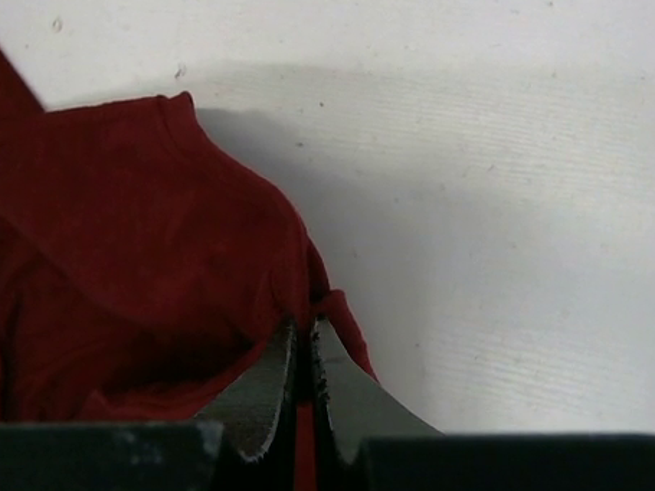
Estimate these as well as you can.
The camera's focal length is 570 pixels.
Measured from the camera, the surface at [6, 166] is 0.36 m away.
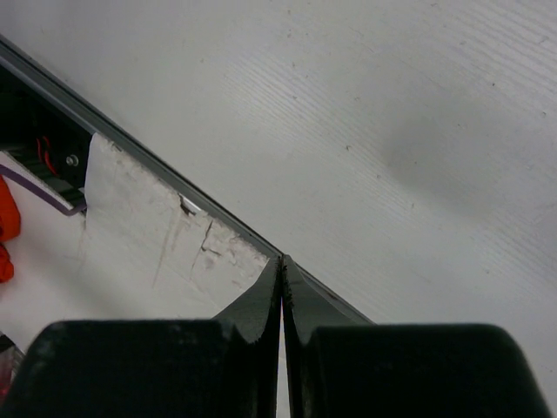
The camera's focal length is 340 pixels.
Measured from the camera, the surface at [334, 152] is 0.27 m away.
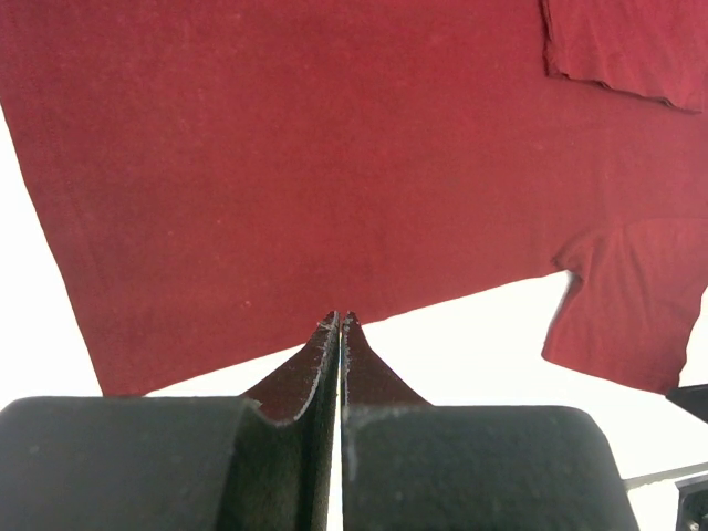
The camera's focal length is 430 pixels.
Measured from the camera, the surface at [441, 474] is 0.04 m away.
